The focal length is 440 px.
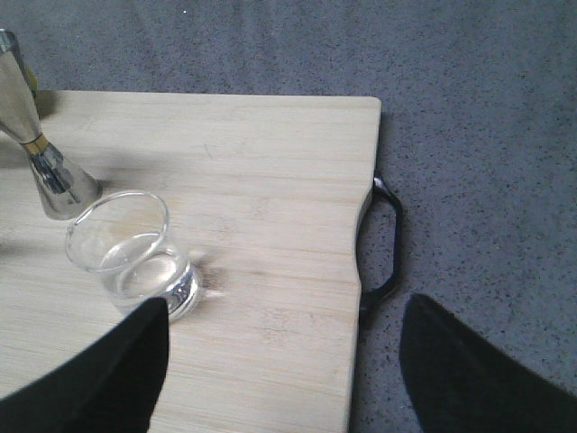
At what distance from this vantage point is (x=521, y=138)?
0.332 meters

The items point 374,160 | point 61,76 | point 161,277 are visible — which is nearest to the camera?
point 161,277

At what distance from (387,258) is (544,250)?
0.092 meters

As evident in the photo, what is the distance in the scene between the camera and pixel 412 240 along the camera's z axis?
0.282m

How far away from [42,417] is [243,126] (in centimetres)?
30.0

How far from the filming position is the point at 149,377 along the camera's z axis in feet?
0.320

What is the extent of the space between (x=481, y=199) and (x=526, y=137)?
0.075 m

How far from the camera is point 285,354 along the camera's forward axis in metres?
0.221

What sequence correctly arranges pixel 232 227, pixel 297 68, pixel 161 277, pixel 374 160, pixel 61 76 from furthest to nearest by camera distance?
pixel 61 76 > pixel 297 68 > pixel 374 160 > pixel 232 227 > pixel 161 277

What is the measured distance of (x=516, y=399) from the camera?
0.071 m

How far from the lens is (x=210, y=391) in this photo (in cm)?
21.4

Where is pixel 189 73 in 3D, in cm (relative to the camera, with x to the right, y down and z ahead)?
(-10.4, -13.5, 45.0)

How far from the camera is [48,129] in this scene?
0.379 meters

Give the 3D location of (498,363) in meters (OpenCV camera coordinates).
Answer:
(0.038, 0.029, 0.083)

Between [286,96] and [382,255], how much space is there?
0.168 meters

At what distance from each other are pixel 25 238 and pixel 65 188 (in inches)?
1.68

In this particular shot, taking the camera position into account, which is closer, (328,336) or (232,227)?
(328,336)

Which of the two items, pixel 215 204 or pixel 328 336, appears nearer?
pixel 328 336

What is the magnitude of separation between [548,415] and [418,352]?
1.48 inches

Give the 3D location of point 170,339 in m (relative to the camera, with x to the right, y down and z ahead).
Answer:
(-0.064, 0.070, 0.235)

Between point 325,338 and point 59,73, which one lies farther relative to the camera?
point 59,73

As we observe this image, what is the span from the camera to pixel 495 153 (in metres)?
0.325

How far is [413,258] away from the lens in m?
0.273
